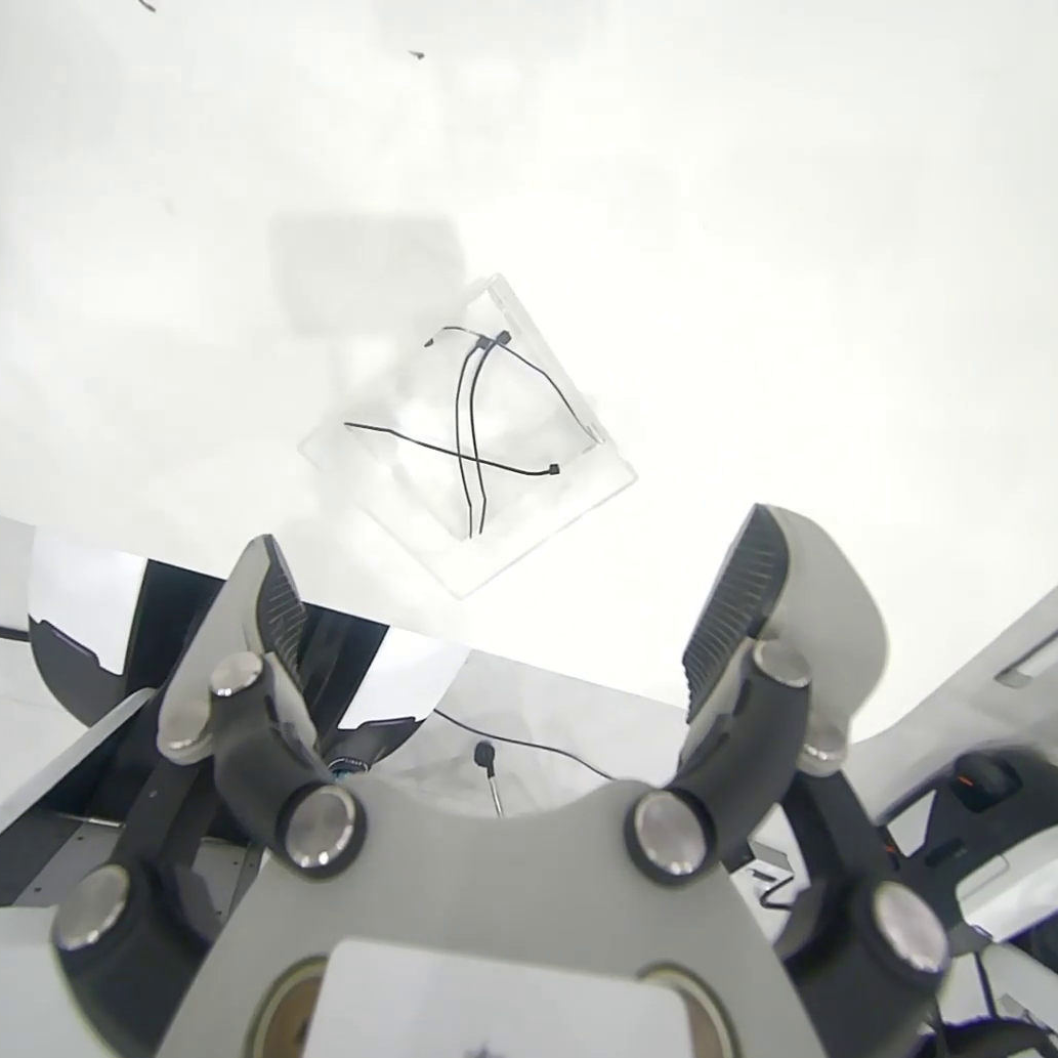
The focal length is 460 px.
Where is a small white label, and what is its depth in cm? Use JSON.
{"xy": [398, 1012], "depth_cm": 4.2}
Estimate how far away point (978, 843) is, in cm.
127.7
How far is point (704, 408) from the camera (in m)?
0.215
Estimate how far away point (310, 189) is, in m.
0.164
